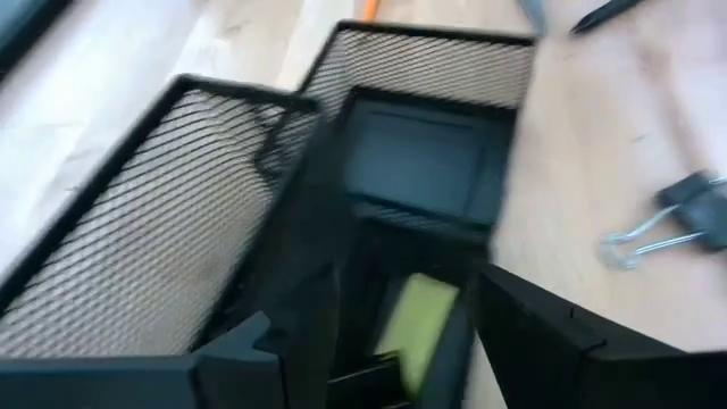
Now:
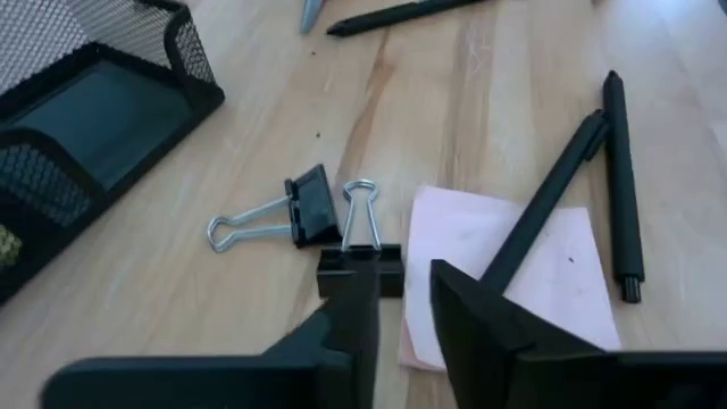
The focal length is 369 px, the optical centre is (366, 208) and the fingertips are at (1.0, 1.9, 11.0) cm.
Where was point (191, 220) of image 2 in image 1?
[576, 244]
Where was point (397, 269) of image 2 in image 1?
out of view
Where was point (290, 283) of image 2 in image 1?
[719, 288]
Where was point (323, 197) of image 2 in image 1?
[720, 201]
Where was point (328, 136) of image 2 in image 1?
[648, 138]
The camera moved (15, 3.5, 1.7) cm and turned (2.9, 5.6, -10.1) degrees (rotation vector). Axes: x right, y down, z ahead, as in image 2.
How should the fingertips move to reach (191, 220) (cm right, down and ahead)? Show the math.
In image 1: (576, 244)
Lens distortion: small
With the camera's turn undone = (576, 244) rotated by (-2.9, -5.6, 10.1) degrees = (522, 293)
Disparity in x = 522 - 191 = 331 px
Pixels from centre = 522 - 366 = 156 px
Depth = (focal length * move right - pixels from centre * move ahead) / disparity = (369 * 15 - 156 * 1.7) / 331 = (5535 - 265.2) / 331 = 5269.8 / 331 = 15.9 cm
Right of the camera = (x - centre x) * depth / focal length = (191 - 366) * 15.9 / 369 = -7.5 cm
Down from the camera = (y - centre y) * depth / focal length = (220 - 208) * 15.9 / 369 = 0.5 cm
From the fingertips = (right, down, depth) - fingertips = (-7.5, 0.5, 15.9) - (1.0, 1.9, 11.0) = (-8.5, -1.4, 4.9) cm
If I closed now, would that point be between the fingertips? no
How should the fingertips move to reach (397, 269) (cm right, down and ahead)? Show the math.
In image 1: out of view, so can't triangulate
Depth by eye ≈ 13.6 cm
Right of the camera = (x - centre x) * depth / focal length = (397 - 366) * 13.6 / 369 = 1.1 cm
Down from the camera = (y - centre y) * depth / focal length = (269 - 208) * 13.6 / 369 = 2.2 cm
From the fingertips = (right, down, depth) - fingertips = (1.1, 2.2, 13.6) - (1.0, 1.9, 11.0) = (0.1, 0.3, 2.6) cm
If I closed now, would that point be between the fingertips? no
